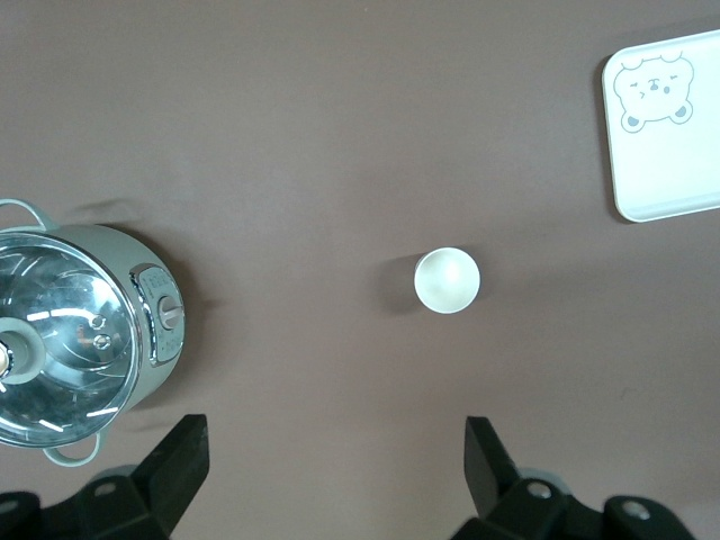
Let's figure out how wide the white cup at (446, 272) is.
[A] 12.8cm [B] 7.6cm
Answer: B
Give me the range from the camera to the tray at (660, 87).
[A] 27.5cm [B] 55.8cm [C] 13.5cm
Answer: B
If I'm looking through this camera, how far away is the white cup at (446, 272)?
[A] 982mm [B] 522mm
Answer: B
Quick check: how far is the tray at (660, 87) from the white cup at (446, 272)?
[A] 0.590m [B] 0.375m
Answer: B
